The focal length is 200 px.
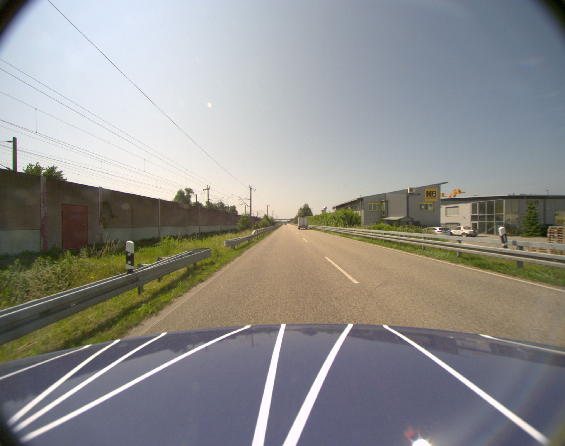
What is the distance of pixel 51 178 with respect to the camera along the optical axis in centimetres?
3862

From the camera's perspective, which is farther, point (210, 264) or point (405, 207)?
point (405, 207)

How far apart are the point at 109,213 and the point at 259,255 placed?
8.68m

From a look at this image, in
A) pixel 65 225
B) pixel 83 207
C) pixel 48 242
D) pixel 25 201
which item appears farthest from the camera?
pixel 83 207

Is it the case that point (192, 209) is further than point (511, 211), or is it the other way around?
point (511, 211)

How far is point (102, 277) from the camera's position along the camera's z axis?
614cm

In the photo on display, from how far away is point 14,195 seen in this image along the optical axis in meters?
7.37

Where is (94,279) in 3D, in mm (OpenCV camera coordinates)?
(-5445, 1551, 5711)

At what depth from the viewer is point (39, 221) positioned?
8.10m

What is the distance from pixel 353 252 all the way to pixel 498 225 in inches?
1476

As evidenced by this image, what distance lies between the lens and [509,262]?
18.9 feet

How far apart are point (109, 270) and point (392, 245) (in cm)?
1420

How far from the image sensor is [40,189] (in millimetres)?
8124

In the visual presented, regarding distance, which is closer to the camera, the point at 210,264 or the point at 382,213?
the point at 210,264

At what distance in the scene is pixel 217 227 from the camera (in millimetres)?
28880

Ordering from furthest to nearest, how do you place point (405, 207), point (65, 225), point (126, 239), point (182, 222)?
point (405, 207), point (182, 222), point (126, 239), point (65, 225)

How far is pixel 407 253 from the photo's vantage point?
9757mm

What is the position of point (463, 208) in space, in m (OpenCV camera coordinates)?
(35.23, -3.36, 38.97)

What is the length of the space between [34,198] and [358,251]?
14.6 m

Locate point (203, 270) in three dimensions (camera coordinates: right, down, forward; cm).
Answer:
(-295, 166, 729)

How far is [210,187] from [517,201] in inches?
2581

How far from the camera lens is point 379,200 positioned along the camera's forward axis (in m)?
32.1

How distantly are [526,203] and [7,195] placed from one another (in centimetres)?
5218
